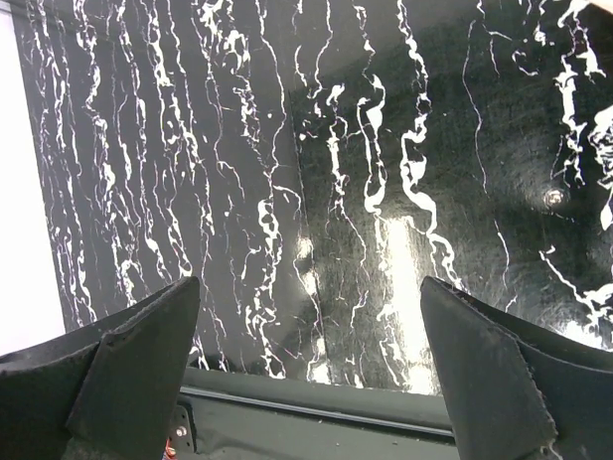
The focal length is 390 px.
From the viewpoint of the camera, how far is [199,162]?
1.581 ft

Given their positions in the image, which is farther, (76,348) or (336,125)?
(336,125)

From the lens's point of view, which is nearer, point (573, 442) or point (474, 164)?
point (573, 442)

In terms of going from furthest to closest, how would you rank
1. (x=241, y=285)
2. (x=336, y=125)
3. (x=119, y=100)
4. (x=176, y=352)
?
(x=119, y=100)
(x=241, y=285)
(x=336, y=125)
(x=176, y=352)

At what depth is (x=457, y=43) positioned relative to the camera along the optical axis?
0.995 ft

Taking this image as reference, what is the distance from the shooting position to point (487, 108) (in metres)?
0.295

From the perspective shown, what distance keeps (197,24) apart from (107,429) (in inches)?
18.96

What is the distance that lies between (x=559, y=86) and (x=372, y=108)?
0.144 meters

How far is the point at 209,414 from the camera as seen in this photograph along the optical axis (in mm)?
514

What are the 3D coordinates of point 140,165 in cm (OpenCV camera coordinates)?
(-23.3, -9.1, 55.0)

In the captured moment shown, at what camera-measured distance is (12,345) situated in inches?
27.85

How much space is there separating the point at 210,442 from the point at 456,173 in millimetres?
464

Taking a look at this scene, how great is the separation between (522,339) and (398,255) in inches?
10.35

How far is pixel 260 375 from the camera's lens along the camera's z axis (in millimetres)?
458

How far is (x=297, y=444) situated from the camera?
0.432 m

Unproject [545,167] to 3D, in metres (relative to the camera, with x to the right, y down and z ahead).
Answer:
(0.173, -0.045, 0.277)

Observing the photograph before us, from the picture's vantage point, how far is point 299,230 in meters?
0.405

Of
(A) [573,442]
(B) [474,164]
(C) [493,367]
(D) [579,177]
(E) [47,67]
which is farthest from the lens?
(E) [47,67]

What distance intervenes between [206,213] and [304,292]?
166mm

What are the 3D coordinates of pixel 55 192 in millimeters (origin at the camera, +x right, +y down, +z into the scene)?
(-452, -68, 702)

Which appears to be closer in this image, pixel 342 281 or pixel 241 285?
pixel 342 281

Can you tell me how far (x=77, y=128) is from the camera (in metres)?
0.636
